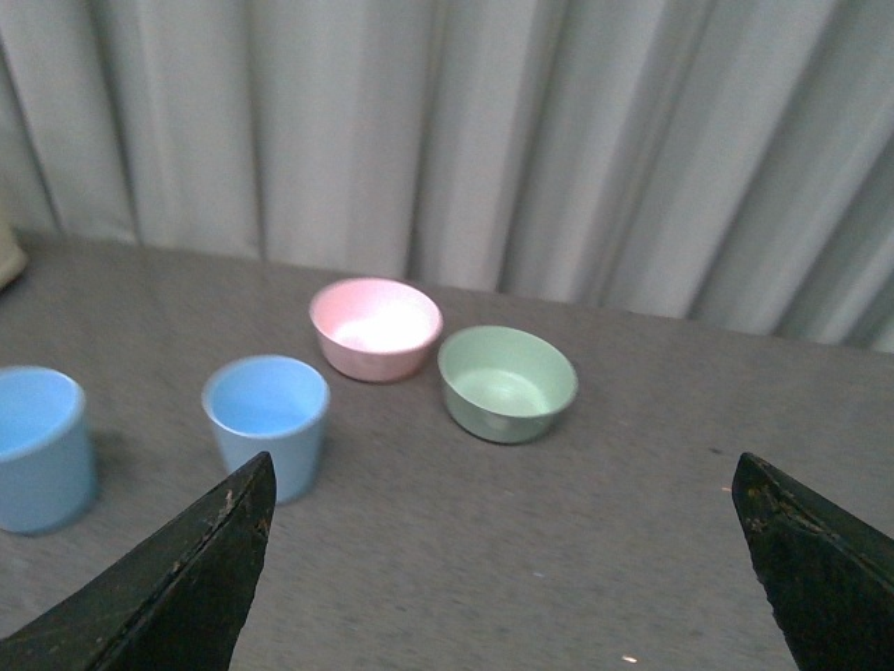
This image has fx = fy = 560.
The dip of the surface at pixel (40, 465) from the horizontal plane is 81 deg.
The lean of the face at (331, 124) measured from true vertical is 2 deg.
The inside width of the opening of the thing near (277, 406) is 70 millimetres.
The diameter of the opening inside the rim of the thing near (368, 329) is 117 millimetres.
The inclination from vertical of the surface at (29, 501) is 9 deg.
